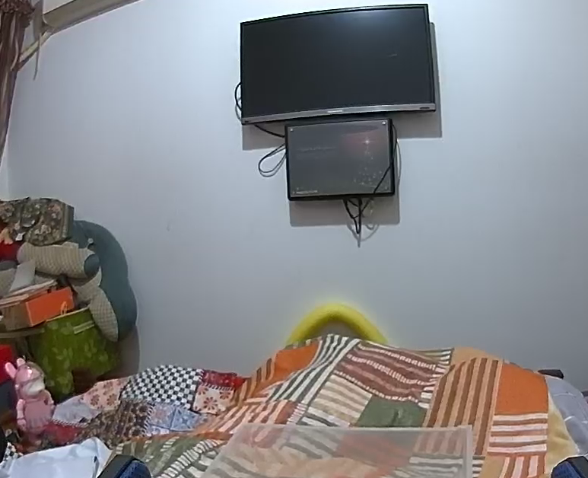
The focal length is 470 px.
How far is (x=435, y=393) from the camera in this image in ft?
2.64

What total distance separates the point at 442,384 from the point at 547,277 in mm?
1010

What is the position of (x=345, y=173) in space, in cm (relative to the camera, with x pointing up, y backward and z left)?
(23.6, -165.8, -17.8)

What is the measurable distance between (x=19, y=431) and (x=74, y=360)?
60.2cm

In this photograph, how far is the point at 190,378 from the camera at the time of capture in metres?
1.23

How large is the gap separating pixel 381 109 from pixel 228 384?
1063 millimetres

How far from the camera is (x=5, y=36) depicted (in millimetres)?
1895

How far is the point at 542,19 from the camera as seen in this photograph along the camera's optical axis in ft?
4.97

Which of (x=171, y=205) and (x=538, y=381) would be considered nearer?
(x=538, y=381)

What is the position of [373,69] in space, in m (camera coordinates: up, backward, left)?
(0.623, -1.620, -0.267)

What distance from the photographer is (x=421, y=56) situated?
1.58 metres

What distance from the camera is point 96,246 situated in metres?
1.88

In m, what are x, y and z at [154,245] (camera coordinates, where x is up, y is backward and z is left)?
(-0.012, -1.934, 0.591)

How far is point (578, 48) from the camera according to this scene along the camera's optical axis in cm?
148.7

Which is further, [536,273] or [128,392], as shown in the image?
[536,273]

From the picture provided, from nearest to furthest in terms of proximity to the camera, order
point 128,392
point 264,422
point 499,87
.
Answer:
point 264,422 < point 128,392 < point 499,87

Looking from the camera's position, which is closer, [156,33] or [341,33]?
[341,33]

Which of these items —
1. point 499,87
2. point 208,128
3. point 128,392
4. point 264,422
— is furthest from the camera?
point 208,128

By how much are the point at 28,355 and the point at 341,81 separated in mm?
1540

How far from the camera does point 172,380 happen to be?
4.028 ft

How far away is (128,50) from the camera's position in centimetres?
192.5

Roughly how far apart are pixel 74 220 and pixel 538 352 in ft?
6.78

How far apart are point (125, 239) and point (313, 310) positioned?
34.52 inches
